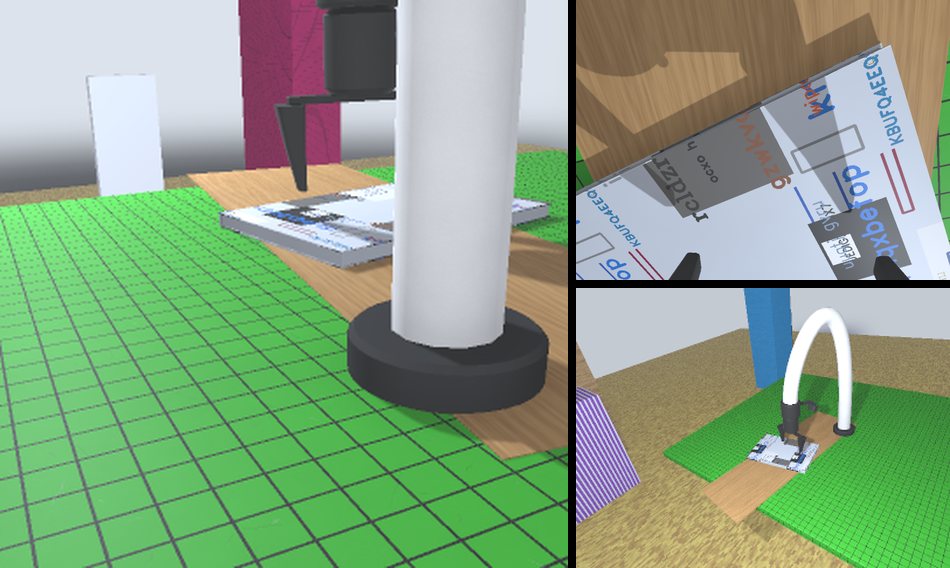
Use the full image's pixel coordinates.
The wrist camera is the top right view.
Are the camera and the surface at (589, 176) separated by more than 8 centimetres? Yes or no?
Yes.
What is the direct line distance between the surface at (667, 84) and the book near (768, 204)? A rough figure will do. Say it as you would aloud.
Nine centimetres.
I need to know which of the surface at (629, 229) and the surface at (667, 84) is farther from the camera.
The surface at (629, 229).
From this vantage point, how far off is the surface at (892, 207)? A rough figure will do. Say it as you would aloud.
Fifteen centimetres.
